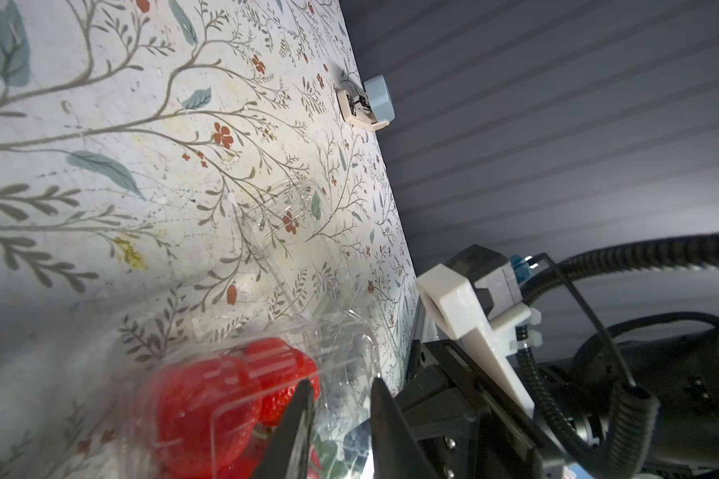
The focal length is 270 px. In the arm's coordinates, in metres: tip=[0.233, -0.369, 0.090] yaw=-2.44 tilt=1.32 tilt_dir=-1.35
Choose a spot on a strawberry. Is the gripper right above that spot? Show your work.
Strawberry: at (280, 365)
Going straight down, the gripper lands at: (261, 395)
Gap right in the image ≈ 0.012 m
Gap up in the image ≈ 0.013 m
Image right, in the arm's axes = (cos(yaw), sin(yaw)) = (cos(-2.44), sin(-2.44)) = (-0.764, -0.645)
Image up, in the arm's axes = (-sin(yaw), cos(yaw)) = (0.645, -0.764)
Move = gap right · image right + gap up · image up = 0.012 · (-0.764, -0.645) + 0.013 · (0.645, -0.764) = (-0.001, -0.018) m
Goal = tip + move = (0.233, -0.369) + (-0.001, -0.018) = (0.232, -0.387) m
Distance to move = √((-0.001)² + (-0.018)²) = 0.018 m
Lined up (within 0.02 m)? 0.018 < 0.02, so yes
